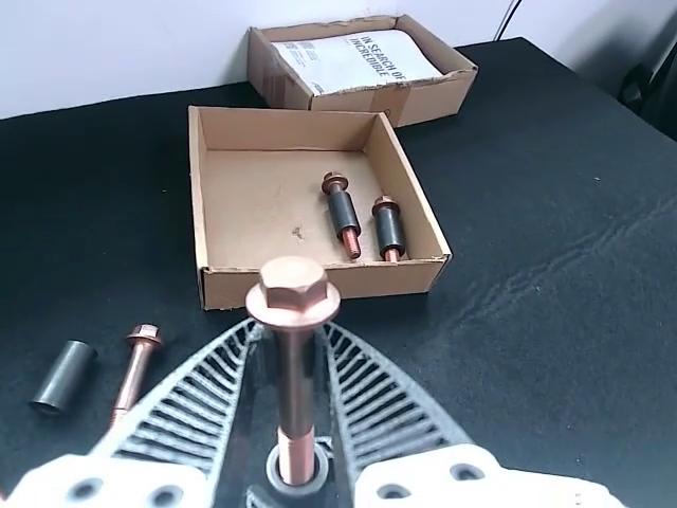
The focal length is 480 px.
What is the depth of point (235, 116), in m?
0.358
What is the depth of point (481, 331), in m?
0.331
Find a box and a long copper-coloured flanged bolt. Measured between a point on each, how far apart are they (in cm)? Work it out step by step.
Box: pixel (259, 161), depth ≈ 38.1 cm
Long copper-coloured flanged bolt: pixel (144, 339), depth ≈ 25.7 cm
Gap across the image ≈ 12.5 cm
Depth gap = 38.1 - 25.7 = 12.4 cm
Total distance = √(gap across the image² + depth gap²) = √(12.5² + 12.4²) = 17.6 cm
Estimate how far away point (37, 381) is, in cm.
23.9
